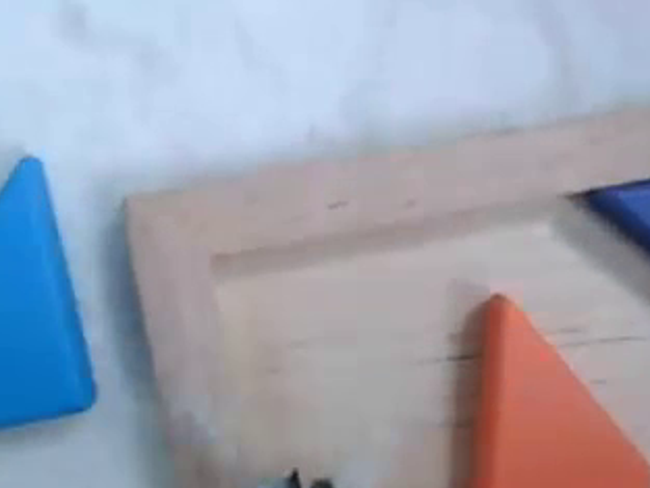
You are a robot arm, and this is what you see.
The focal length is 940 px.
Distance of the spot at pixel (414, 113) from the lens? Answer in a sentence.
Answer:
From the lens, the spot at pixel (414, 113) is about 13.6 cm away.
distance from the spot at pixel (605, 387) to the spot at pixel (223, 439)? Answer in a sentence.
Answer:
Measured point to point, the spot at pixel (605, 387) and the spot at pixel (223, 439) are 5.8 cm apart.
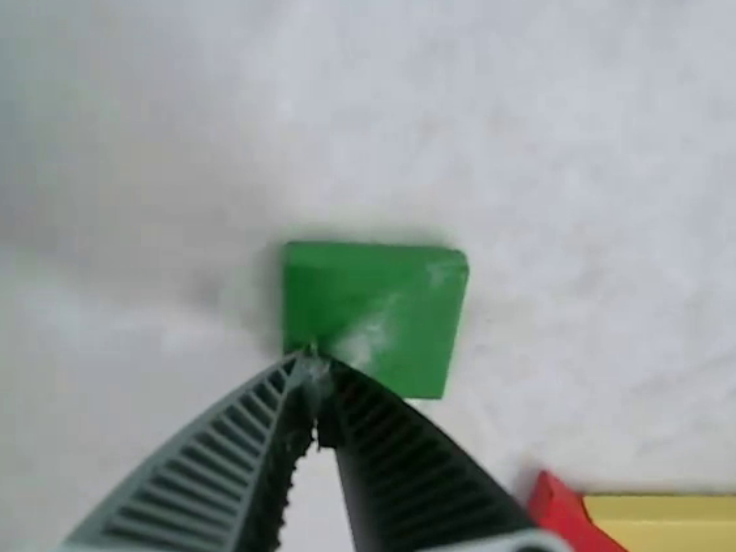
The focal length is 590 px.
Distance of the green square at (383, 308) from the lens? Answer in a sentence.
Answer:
From the lens, the green square at (383, 308) is about 12.1 cm away.
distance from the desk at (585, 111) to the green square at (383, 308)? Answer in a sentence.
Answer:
Measured point to point, the desk at (585, 111) and the green square at (383, 308) are 5.3 cm apart.
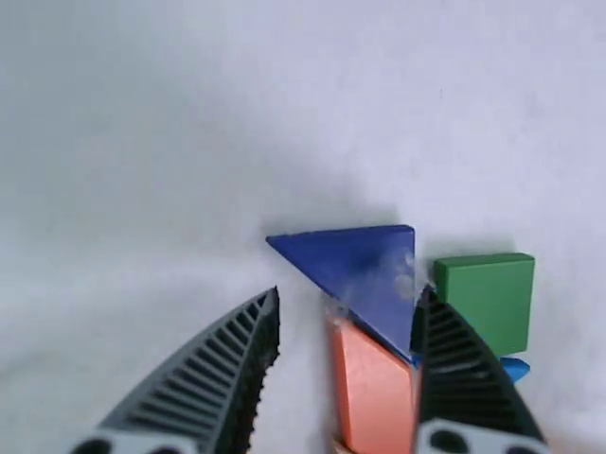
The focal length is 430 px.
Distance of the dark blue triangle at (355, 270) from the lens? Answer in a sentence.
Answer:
From the lens, the dark blue triangle at (355, 270) is about 14.0 cm away.
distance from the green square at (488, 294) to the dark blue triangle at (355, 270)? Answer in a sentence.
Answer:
Measured point to point, the green square at (488, 294) and the dark blue triangle at (355, 270) are 5.1 cm apart.
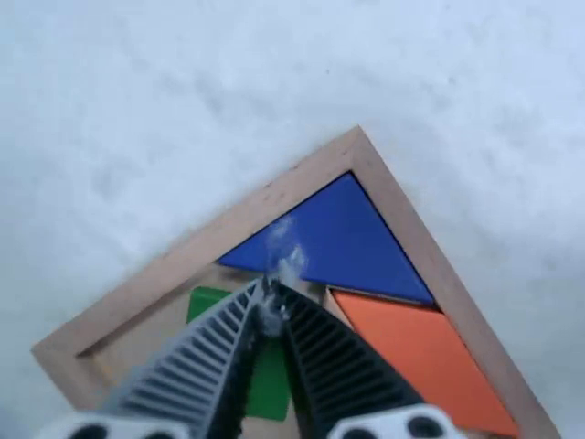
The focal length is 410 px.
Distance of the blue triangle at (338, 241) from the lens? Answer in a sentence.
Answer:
From the lens, the blue triangle at (338, 241) is about 12.4 cm away.
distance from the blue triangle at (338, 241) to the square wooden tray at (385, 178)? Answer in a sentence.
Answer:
Measured point to point, the blue triangle at (338, 241) and the square wooden tray at (385, 178) are 2.3 cm apart.
